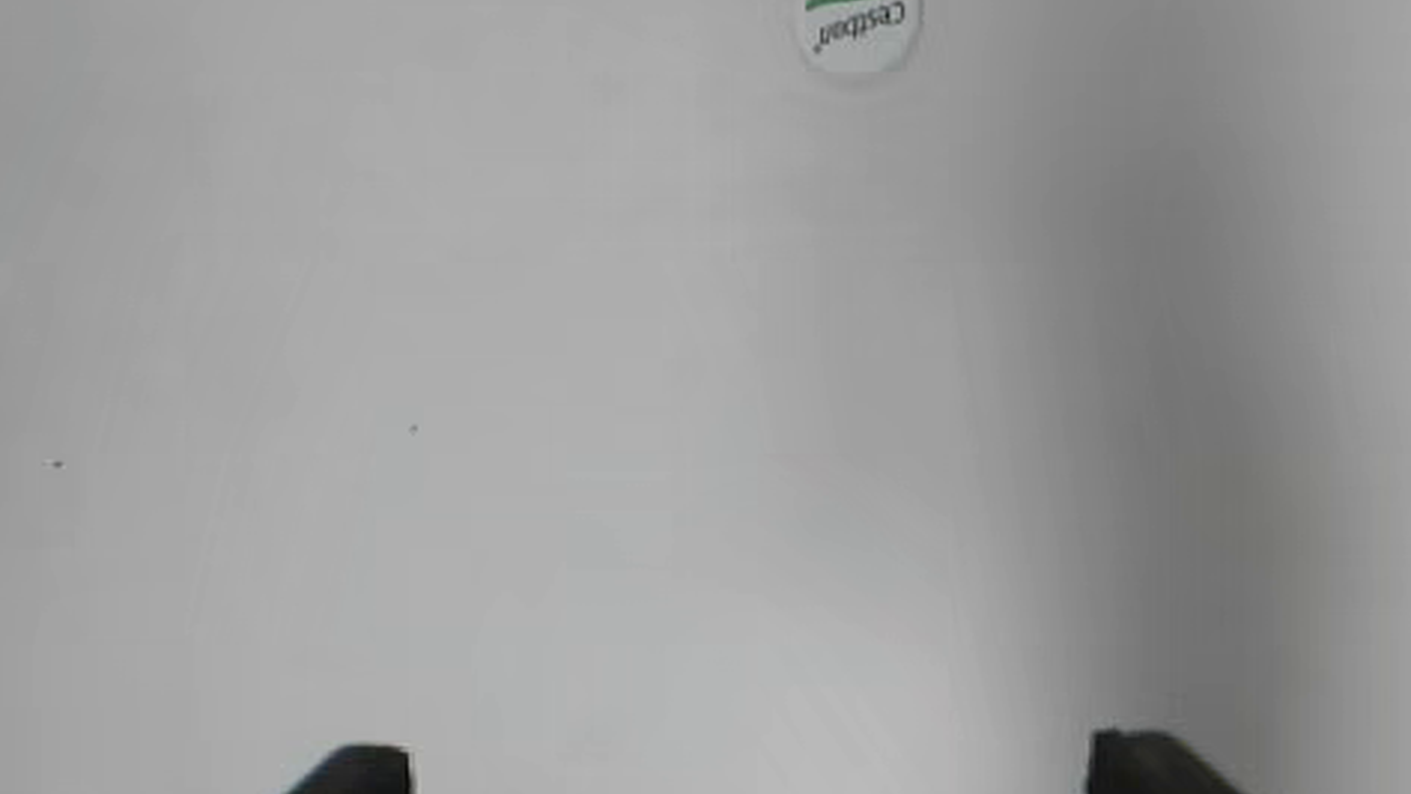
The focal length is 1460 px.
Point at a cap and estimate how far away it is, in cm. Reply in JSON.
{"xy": [860, 16], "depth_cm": 35.2}
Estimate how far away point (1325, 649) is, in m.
0.353
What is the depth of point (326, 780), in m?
0.109
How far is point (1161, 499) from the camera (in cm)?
35.6
